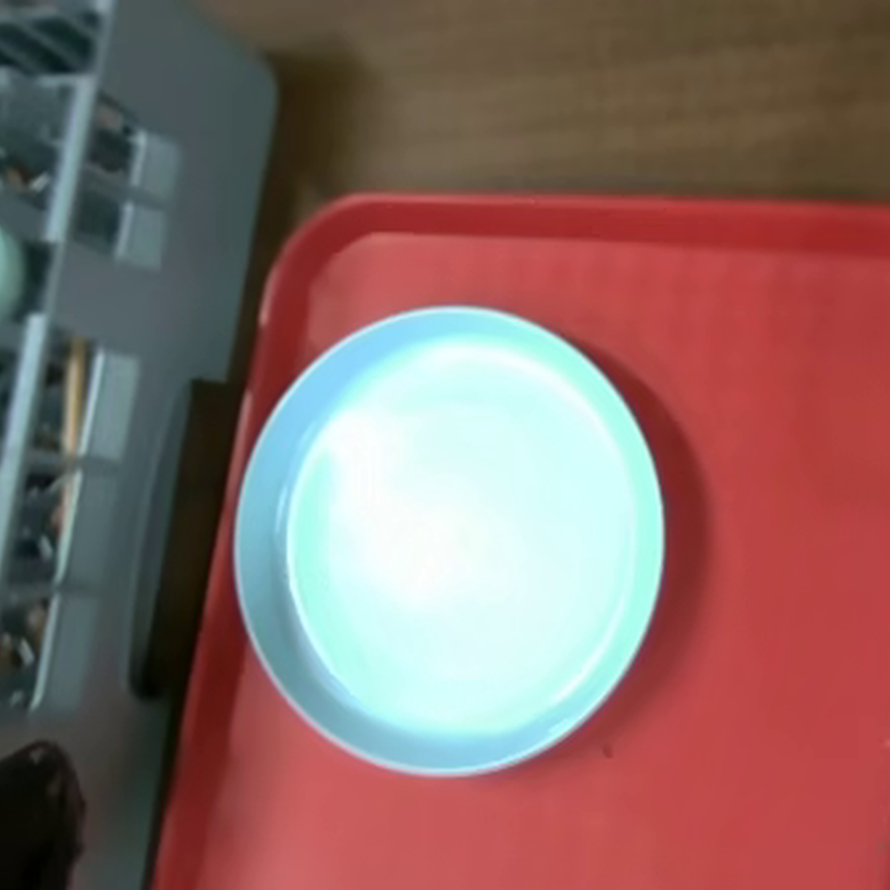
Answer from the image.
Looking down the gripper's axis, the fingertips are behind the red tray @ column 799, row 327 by 24.3 centimeters.
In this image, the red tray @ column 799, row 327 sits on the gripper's right.
